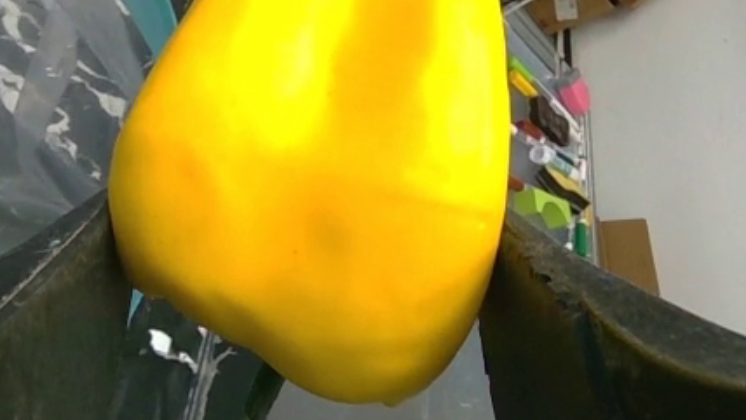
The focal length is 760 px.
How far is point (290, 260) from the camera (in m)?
0.113
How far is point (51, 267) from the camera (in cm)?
10.2
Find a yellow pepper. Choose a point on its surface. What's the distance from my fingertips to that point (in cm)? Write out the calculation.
Where the fingertips would meet: pixel (302, 212), depth: about 14.9 cm
Yellow pepper: pixel (312, 161), depth: about 11.5 cm
Ahead = object depth - fingertip depth = 11.5 - 14.9 = -3.4 cm
Right of the fingertips: about 0.2 cm
Down from the fingertips: about -1.2 cm
Distance = sqrt(ahead^2 + right^2 + down^2) = sqrt((-3.4)^2 + 0.2^2 + (-1.2)^2) = 3.6 cm
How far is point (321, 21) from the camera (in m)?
0.122
